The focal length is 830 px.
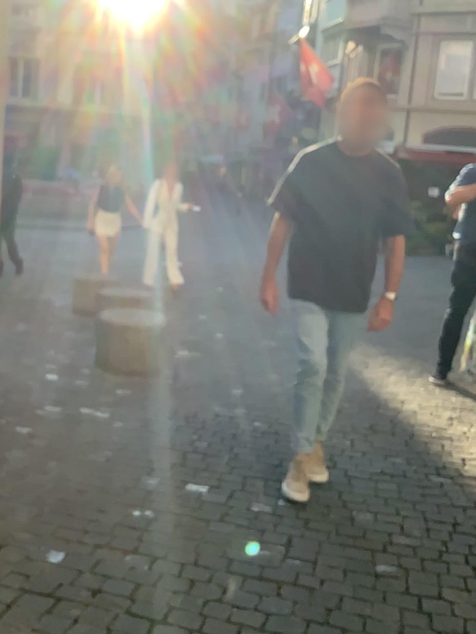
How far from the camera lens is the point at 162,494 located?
357 centimetres

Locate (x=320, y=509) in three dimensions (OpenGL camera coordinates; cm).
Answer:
(34, -80, -359)

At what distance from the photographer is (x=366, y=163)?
3.76m

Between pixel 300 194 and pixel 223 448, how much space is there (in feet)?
4.53

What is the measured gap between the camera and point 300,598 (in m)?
2.82

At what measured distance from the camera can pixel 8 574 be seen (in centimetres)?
271

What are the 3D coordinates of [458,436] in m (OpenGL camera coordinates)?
(1.25, -0.67, -4.87)

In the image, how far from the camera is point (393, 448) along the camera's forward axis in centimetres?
453

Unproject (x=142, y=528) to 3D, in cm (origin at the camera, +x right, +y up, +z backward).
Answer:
(-36, -80, -320)

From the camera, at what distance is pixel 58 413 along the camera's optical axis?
4441 mm

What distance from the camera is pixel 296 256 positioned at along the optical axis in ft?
12.4

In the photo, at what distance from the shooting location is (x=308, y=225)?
12.3ft

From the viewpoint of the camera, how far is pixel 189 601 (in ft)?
8.87
